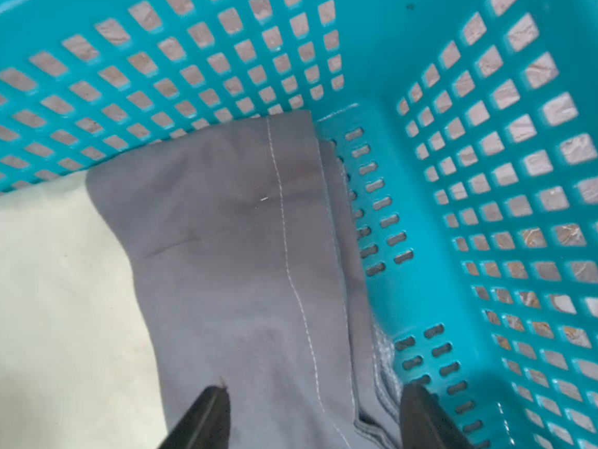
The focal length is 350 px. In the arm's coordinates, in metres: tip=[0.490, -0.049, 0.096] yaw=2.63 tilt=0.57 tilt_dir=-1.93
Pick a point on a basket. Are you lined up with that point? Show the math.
Basket: at (595, 168)
Spot straight below the gripper: (338, 340)
Error right in the image: about 0.067 m
Error up in the image: about 0.059 m
Image right, in the arm's axes = (cos(yaw), sin(yaw)) = (cos(2.63), sin(2.63)) = (-0.872, 0.490)
Image up, in the arm's axes = (-sin(yaw), cos(yaw)) = (-0.490, -0.872)
Move = error right * image right + error up * image up = 0.067 * (-0.872, 0.490) + 0.059 * (-0.490, -0.872) = (-0.087, -0.019) m
Target = tip + move = (0.490, -0.049) + (-0.087, -0.019) = (0.403, -0.068) m
Length of the move = sqrt((-0.087)^2 + (-0.019)^2) = 0.089 m
Lined up (within 0.02 m)? 0.089 >= 0.02, so no
